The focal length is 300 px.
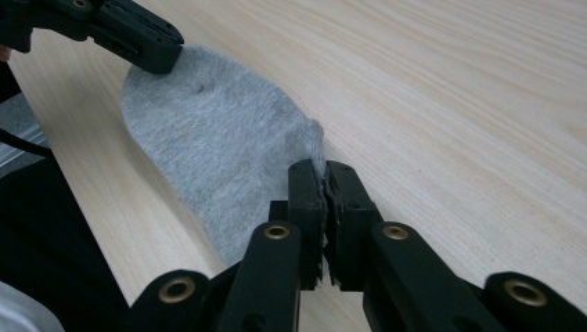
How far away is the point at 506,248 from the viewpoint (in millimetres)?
144

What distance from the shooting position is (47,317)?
20.1 centimetres

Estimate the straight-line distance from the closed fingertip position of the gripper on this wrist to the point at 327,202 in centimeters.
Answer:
2.5

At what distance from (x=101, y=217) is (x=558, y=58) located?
30.5cm

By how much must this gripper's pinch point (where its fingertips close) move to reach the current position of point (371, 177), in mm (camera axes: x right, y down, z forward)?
(36, 0, 59)

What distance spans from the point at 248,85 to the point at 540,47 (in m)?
0.195

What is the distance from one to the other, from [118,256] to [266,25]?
0.201 metres

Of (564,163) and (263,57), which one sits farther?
(263,57)

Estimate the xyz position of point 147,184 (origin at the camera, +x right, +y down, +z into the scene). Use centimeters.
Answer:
(-9.1, 1.2, 18.9)

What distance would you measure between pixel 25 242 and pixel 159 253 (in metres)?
0.177

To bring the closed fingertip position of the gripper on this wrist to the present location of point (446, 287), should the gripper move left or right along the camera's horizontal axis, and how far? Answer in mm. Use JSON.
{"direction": "right", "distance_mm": 18}

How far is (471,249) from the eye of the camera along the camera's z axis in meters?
0.146

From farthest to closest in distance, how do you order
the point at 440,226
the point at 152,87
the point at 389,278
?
the point at 152,87 → the point at 440,226 → the point at 389,278

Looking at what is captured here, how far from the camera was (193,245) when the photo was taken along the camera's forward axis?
0.543ft

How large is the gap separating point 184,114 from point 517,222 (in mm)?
190

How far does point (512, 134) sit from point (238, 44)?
201 mm

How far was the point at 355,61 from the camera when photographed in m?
0.216

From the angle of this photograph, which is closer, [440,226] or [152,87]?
[440,226]

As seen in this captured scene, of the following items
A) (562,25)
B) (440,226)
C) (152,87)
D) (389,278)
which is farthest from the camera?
(562,25)

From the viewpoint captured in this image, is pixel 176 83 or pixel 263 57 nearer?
pixel 176 83

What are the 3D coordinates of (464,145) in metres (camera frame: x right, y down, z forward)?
(0.099, -0.011, 0.173)

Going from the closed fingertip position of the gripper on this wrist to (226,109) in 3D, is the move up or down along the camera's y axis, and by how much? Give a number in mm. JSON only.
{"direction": "up", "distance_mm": 40}

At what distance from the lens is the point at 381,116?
7.48 inches

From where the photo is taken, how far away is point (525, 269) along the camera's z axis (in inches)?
5.45

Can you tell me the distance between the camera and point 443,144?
0.175 metres

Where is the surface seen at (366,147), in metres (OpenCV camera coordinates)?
(0.044, -0.011, 0.181)

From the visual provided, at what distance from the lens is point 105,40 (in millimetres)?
156
